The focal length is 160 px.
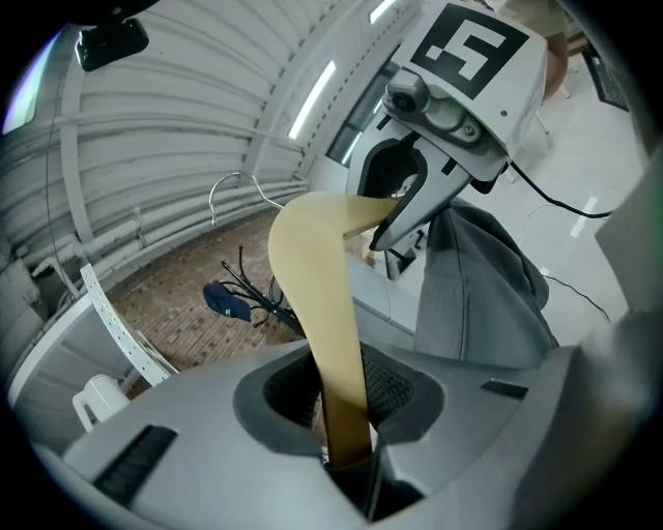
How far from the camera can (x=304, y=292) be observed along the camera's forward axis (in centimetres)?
8.8

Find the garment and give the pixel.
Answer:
[482,285]

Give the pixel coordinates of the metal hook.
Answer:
(237, 174)

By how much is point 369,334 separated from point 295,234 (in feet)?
3.746

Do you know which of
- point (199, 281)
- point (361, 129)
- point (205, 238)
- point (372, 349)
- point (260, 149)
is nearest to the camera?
point (372, 349)

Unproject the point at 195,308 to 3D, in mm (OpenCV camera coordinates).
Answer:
(-973, 328, 873)

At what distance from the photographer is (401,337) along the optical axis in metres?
1.029

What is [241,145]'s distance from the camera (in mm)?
1471

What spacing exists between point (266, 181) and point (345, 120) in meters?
2.298

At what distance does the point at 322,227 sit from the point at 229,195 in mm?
1775

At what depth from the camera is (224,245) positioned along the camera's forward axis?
4.615ft

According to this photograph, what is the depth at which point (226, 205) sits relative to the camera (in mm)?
1438

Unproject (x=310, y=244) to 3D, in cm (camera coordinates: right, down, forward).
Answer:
(-1.4, -1.1, 9.5)

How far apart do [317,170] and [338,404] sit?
12.497ft

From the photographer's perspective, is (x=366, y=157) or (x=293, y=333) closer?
(x=366, y=157)

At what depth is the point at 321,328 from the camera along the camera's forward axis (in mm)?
83

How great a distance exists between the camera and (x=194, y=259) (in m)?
1.111

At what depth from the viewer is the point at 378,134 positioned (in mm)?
109

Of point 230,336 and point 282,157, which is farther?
point 282,157
